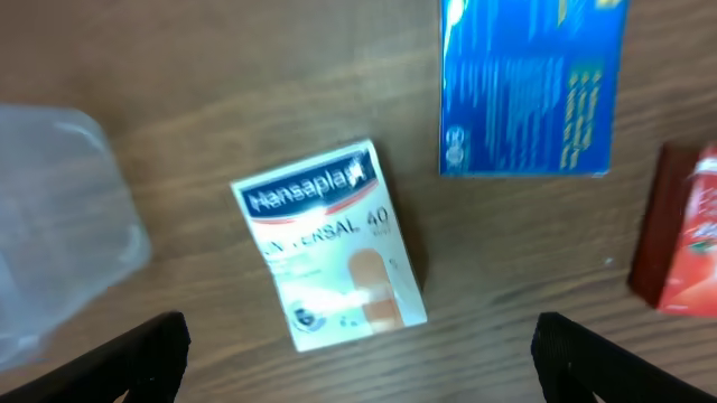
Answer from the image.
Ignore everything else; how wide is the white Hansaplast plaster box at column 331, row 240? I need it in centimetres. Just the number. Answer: 7.4
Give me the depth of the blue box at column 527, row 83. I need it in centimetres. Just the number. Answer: 17.3
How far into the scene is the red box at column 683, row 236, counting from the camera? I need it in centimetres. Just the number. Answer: 17.7
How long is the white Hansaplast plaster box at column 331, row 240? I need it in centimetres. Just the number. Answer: 10.6
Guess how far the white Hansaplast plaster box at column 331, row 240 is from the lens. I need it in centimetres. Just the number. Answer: 19.4
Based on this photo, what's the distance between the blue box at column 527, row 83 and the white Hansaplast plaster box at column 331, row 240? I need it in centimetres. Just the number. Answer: 12.4
